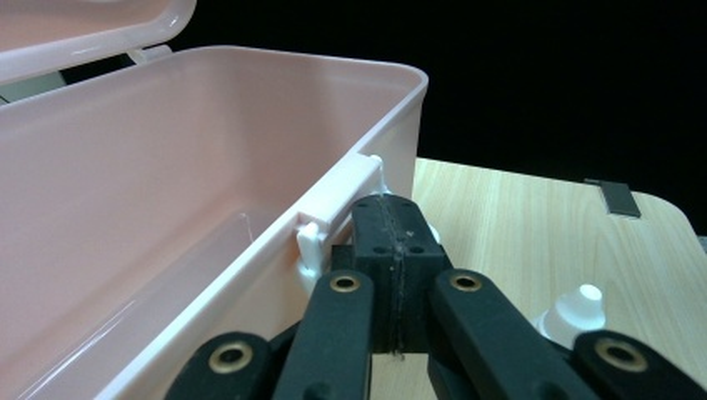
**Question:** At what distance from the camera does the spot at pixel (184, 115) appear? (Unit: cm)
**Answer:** 23.0

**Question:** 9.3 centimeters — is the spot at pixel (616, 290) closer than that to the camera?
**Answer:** no

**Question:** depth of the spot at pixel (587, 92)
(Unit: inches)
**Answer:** 23.1

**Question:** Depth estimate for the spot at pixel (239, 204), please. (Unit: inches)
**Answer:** 11.3

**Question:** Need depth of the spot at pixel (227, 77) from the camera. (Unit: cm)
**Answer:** 23.3

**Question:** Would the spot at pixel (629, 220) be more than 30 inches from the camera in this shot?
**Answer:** no

